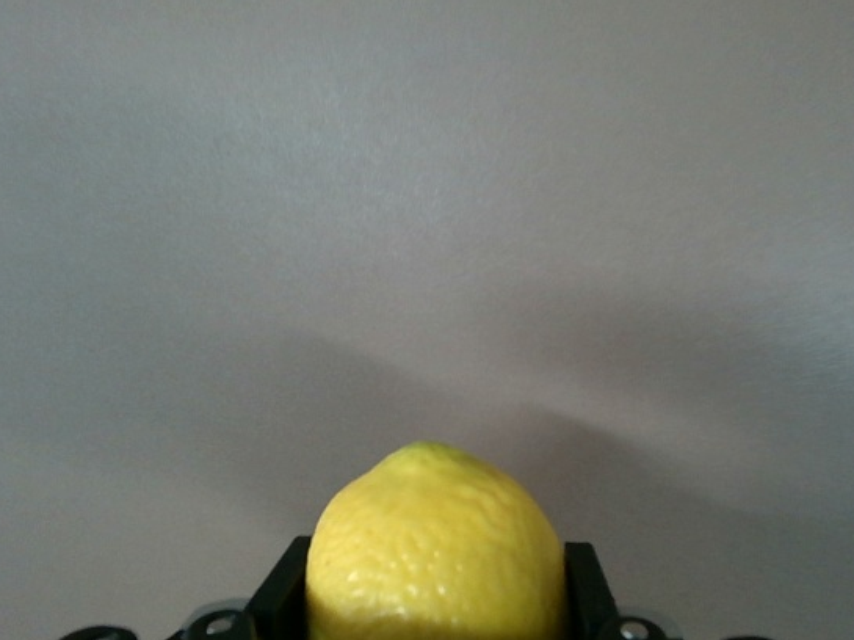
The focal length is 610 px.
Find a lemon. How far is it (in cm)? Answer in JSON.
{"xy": [436, 598], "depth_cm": 11.7}
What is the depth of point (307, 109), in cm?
22.0
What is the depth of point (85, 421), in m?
0.25
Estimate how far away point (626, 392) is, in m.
0.22
